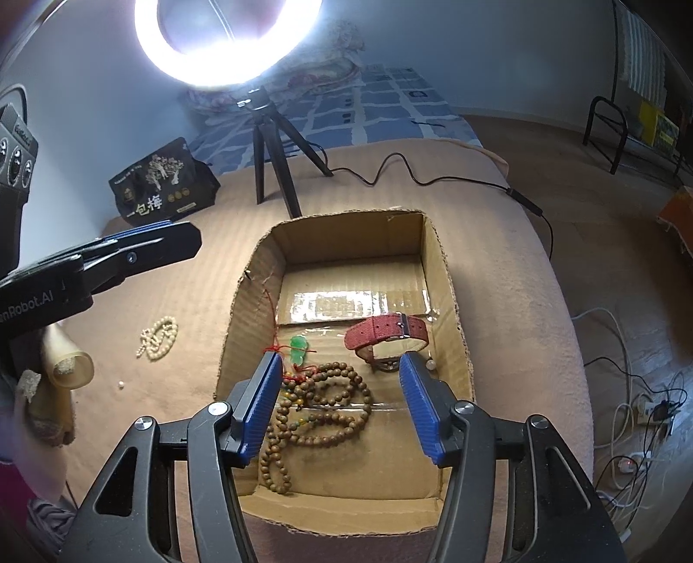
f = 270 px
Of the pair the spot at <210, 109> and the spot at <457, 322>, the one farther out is the spot at <210, 109>.
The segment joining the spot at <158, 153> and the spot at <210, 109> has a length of 0.731 m.
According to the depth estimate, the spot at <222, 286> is 0.325 m from the camera.
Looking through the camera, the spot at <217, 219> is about 0.423 m away.
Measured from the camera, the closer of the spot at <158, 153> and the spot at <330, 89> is the spot at <158, 153>.
